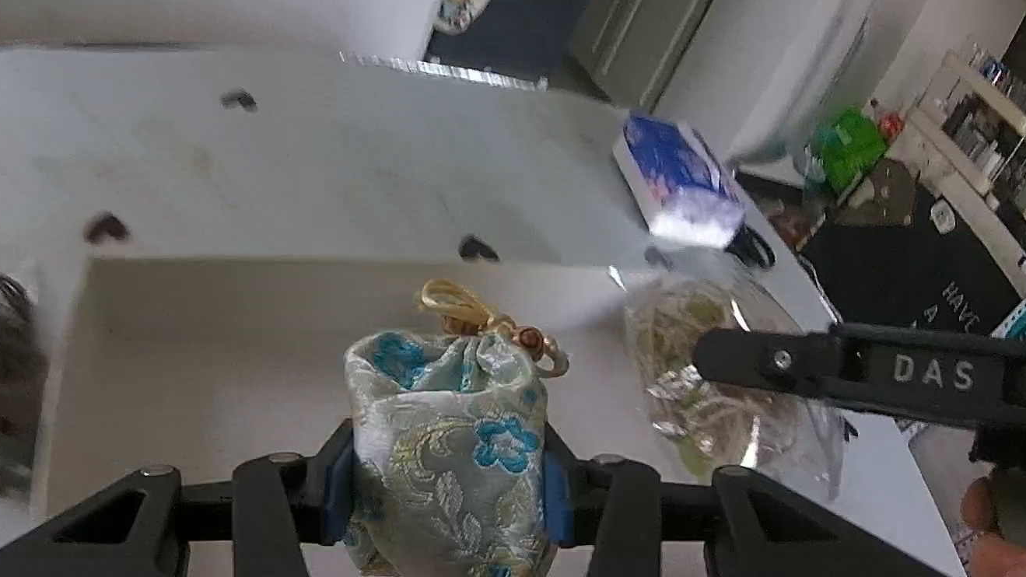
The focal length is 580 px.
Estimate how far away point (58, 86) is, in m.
0.372
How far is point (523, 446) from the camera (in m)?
0.123
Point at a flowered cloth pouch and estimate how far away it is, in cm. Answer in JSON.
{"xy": [450, 413], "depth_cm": 12.4}
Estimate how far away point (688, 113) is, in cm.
189.1
